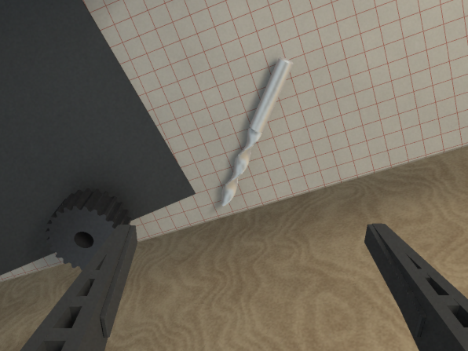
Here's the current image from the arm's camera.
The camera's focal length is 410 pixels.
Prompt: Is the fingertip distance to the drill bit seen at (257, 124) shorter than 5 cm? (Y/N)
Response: N

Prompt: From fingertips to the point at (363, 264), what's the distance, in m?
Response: 0.333 m

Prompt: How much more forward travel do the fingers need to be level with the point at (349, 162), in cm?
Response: 7.3 cm

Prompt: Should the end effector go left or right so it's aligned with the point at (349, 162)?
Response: right

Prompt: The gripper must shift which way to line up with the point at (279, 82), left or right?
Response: right

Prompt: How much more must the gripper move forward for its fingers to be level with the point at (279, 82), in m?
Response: 0.069 m

